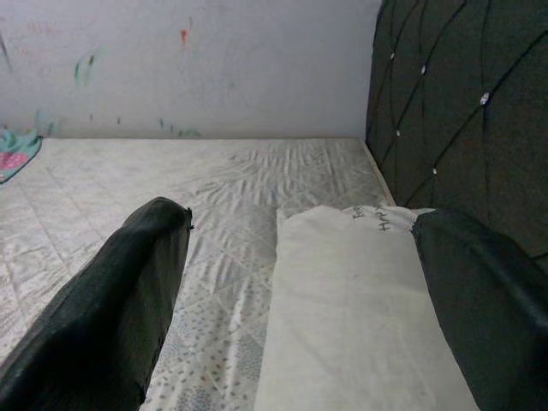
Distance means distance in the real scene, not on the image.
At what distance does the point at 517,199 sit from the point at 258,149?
2.993 feet

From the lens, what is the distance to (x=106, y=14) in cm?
121.3

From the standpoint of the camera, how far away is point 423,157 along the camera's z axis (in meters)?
0.716

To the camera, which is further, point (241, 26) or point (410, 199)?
point (241, 26)

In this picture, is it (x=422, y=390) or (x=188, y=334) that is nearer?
(x=422, y=390)

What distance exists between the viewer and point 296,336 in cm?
41.3

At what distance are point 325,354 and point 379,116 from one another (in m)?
0.856

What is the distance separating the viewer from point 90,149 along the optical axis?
129.3 centimetres

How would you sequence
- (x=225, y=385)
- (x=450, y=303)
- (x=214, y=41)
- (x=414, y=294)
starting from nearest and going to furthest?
(x=450, y=303), (x=414, y=294), (x=225, y=385), (x=214, y=41)

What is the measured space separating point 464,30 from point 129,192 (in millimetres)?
879

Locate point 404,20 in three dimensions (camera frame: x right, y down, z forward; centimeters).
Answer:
(31.6, -43.8, 84.2)

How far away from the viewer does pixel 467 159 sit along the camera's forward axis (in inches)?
21.17

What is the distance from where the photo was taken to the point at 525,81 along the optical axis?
411 millimetres

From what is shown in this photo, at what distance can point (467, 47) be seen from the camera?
0.542 m

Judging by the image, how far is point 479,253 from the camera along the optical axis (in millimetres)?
74

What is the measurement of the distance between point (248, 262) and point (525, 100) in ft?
1.742

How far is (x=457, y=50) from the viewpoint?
1.878 ft

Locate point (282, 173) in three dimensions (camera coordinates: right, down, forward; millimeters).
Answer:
(29, -86, 1075)

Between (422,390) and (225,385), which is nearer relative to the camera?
(422,390)

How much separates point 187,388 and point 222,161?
78.4cm

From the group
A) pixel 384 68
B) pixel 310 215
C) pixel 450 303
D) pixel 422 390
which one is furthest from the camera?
pixel 384 68

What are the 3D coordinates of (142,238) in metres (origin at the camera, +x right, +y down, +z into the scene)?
(-0.027, 0.008, 0.073)

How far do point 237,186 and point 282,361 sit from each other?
0.667m
